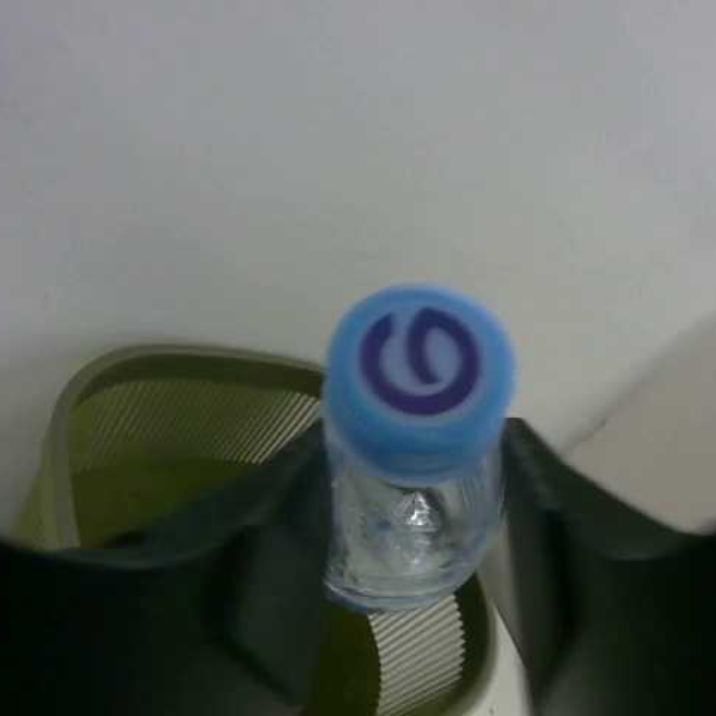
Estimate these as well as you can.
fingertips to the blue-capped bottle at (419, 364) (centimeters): 2.1
